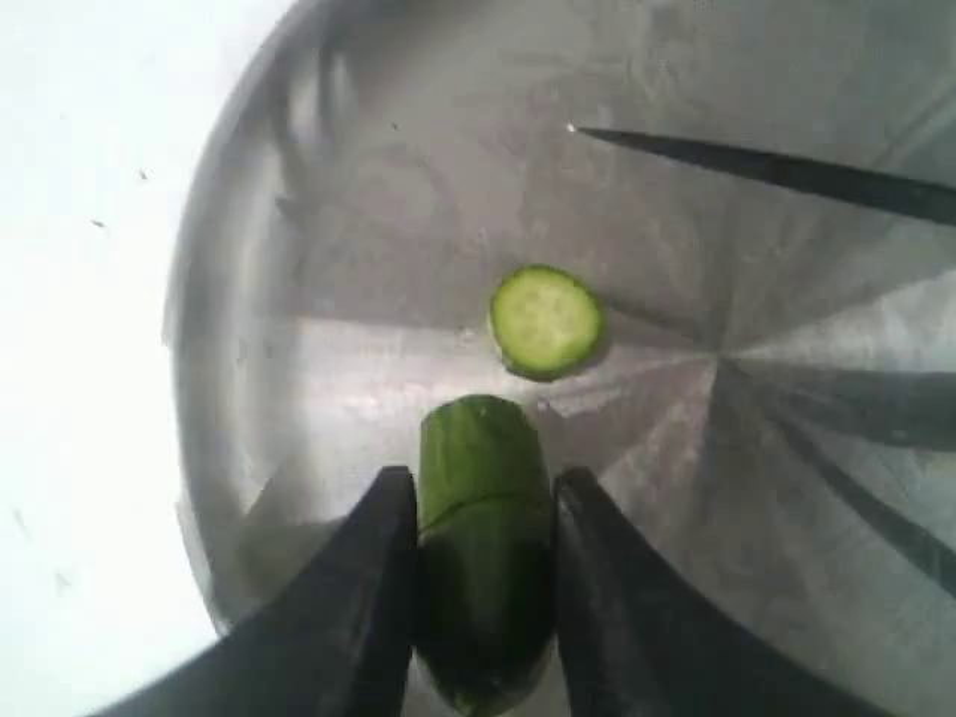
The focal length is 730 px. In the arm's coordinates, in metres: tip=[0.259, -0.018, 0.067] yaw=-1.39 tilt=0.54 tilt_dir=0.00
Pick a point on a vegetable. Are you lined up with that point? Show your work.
Vegetable: at (483, 523)
Where the gripper would land: (485, 521)
Offset right in the image ~ -0.002 m
Offset up in the image ~ 0.001 m
Image right, in the arm's axes = (cos(yaw), sin(yaw)) = (cos(-1.39), sin(-1.39)) = (0.180, -0.984)
Image up, in the arm's axes = (-sin(yaw), cos(yaw)) = (0.984, 0.180)
Move = offset right * image right + offset up * image up = -0.002 * (0.180, -0.984) + 0.001 * (0.984, 0.180) = (0.001, 0.002) m
New position = tip + move = (0.259, -0.018) + (0.001, 0.002) = (0.260, -0.016) m
Distance to move = sqrt(0.001**2 + 0.002**2) = 0.002 m
Lined up (within 0.02 m)? 0.002 < 0.02, so yes
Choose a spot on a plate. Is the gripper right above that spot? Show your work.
Plate: at (299, 224)
Where the gripper would land: (485, 521)
Offset right in the image ~ -0.039 m
Offset up in the image ~ 0.066 m
Image right, in the arm's axes = (cos(yaw), sin(yaw)) = (cos(-1.39), sin(-1.39)) = (0.180, -0.984)
Image up, in the arm's axes = (-sin(yaw), cos(yaw)) = (0.984, 0.180)
Move = offset right * image right + offset up * image up = -0.039 * (0.180, -0.984) + 0.066 * (0.984, 0.180) = (0.058, 0.050) m
New position = tip + move = (0.259, -0.018) + (0.058, 0.050) = (0.317, 0.032) m
Distance to move = sqrt(0.058**2 + 0.050**2) = 0.077 m
Lined up (within 0.02 m)? 0.077 >= 0.02, so no
